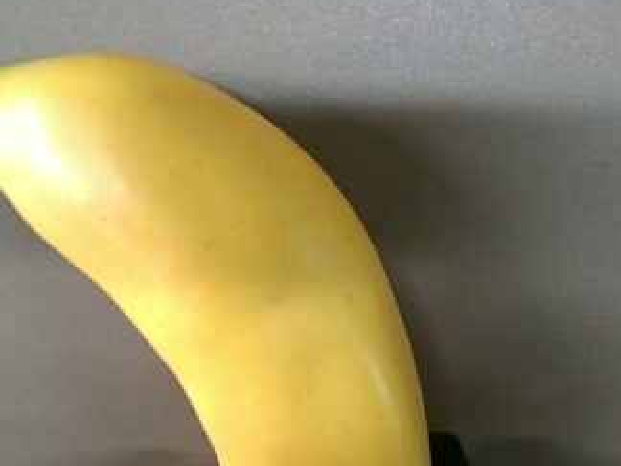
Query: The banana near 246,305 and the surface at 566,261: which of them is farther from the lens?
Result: surface at 566,261
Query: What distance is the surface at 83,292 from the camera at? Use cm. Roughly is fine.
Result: 15
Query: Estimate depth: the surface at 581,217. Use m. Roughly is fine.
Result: 0.14
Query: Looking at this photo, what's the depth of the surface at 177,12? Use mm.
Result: 137
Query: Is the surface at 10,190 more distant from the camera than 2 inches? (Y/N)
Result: Y
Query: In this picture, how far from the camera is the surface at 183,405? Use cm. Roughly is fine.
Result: 16
